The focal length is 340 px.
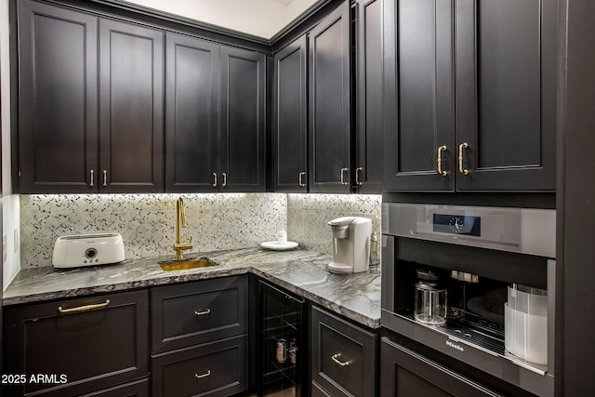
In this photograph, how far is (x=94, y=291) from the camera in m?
1.86

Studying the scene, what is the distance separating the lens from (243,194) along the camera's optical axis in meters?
3.07

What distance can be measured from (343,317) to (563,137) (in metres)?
1.21

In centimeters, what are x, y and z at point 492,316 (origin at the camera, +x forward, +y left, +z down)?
(123, -70, 42)

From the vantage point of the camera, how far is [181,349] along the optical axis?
2.13m

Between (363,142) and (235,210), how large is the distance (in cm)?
150

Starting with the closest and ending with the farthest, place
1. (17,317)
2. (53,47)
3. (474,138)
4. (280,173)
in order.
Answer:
(474,138) < (17,317) < (53,47) < (280,173)

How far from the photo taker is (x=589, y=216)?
0.50 m

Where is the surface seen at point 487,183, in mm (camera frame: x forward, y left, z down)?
(1023, -567, -44)

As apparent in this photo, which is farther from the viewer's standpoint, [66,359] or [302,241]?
[302,241]

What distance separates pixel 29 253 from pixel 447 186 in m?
2.54

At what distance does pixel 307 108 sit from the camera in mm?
2348

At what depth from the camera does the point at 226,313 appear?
7.53ft

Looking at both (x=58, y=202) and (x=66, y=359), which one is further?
(x=58, y=202)

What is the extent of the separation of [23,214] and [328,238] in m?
2.10

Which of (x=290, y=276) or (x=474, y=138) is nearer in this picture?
(x=474, y=138)

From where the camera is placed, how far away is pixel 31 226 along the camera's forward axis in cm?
226

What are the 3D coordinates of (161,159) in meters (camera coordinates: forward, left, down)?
(2.38, 0.95, -0.27)

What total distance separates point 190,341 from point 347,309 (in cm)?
119

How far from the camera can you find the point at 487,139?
40.7 inches

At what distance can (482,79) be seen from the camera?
40.9 inches

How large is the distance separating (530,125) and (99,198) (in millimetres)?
2568

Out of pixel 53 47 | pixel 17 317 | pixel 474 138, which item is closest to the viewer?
pixel 474 138
